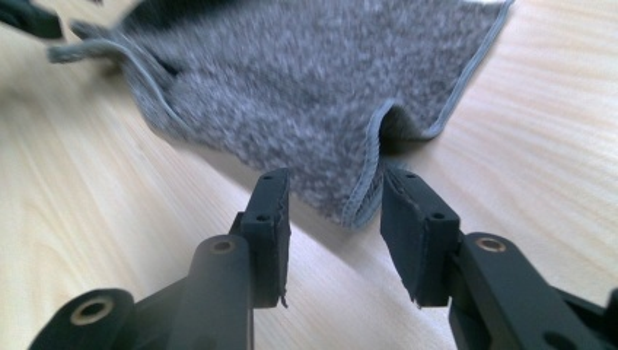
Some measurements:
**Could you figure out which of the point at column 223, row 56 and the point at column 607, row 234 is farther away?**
The point at column 223, row 56

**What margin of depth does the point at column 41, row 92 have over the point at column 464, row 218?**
14.5 cm

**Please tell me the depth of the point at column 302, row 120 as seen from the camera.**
19.8 cm

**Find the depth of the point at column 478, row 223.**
14.2 cm

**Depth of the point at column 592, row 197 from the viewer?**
13.8 cm

